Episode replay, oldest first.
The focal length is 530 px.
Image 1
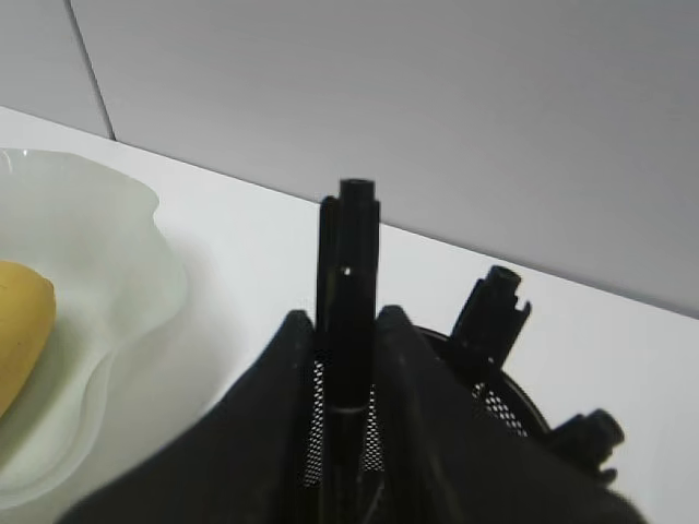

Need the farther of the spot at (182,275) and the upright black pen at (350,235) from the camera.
the spot at (182,275)
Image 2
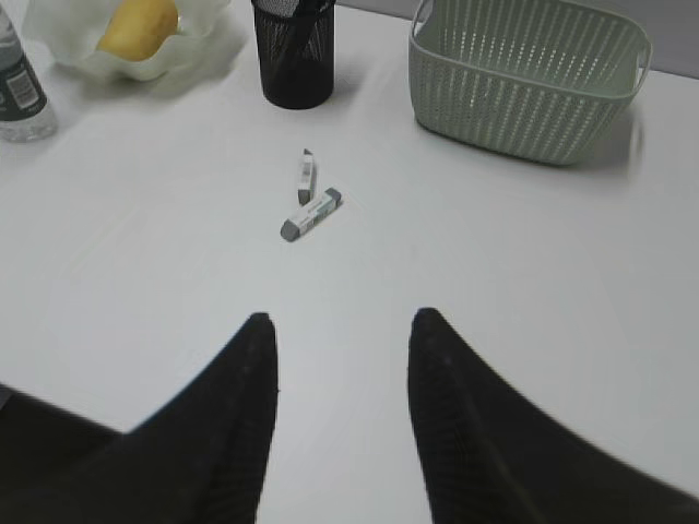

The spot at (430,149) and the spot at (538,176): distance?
10.2 cm
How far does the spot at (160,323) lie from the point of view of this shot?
39.3 cm
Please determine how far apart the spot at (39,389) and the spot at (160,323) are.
8.5 cm
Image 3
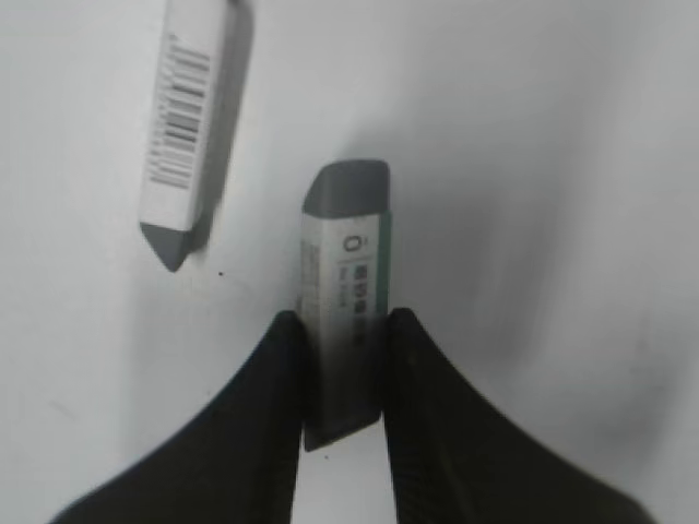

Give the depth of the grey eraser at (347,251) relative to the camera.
10.2 cm
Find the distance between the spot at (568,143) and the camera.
11.9 cm
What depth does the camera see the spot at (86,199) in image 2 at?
46.5 cm
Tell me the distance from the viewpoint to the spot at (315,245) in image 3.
10.3 cm
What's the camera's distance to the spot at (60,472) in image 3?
13.8 cm
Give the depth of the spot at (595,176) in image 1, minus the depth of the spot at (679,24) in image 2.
-31.1 cm
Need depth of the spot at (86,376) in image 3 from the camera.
13.0 cm
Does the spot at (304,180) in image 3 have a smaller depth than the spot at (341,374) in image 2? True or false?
true
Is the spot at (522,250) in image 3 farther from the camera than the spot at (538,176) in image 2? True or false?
false
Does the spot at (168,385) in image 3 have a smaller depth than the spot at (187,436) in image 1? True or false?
false
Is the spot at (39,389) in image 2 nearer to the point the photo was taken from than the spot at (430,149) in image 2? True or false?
true
